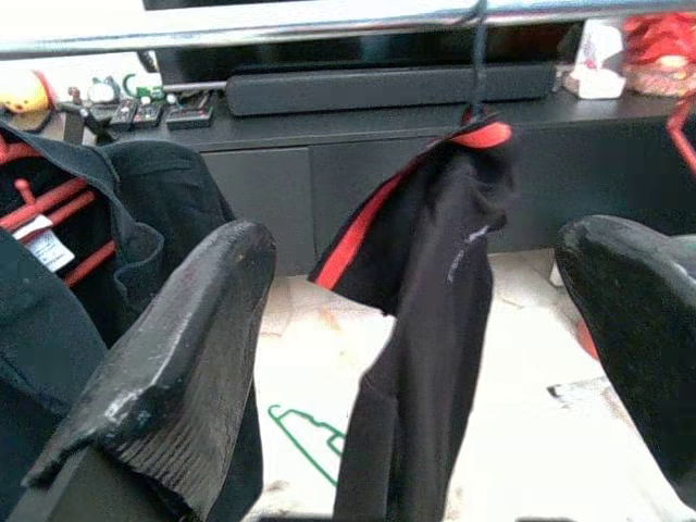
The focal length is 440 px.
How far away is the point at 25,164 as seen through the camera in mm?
271

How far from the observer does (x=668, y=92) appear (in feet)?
3.466

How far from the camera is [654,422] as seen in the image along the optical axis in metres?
0.073

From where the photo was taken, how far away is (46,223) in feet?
0.906

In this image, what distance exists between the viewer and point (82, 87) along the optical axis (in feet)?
3.587

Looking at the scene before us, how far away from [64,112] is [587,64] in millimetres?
1300

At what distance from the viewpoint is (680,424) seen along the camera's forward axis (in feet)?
0.221

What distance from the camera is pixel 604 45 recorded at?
1076mm

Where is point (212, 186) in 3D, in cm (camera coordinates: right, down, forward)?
(-11.9, -6.0, 38.1)

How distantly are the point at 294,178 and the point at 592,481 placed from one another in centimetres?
81.1

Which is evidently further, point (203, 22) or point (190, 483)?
point (203, 22)

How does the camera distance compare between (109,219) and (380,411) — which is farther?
(109,219)

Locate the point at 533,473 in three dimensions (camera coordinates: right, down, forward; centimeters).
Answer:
(34.9, 41.3, 82.5)

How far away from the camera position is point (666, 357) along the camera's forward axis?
68 mm

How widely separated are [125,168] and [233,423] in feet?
1.020

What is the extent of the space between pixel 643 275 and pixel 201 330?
0.069 meters

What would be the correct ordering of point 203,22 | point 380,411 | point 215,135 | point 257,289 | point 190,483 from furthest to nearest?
point 215,135 > point 203,22 > point 380,411 > point 257,289 > point 190,483
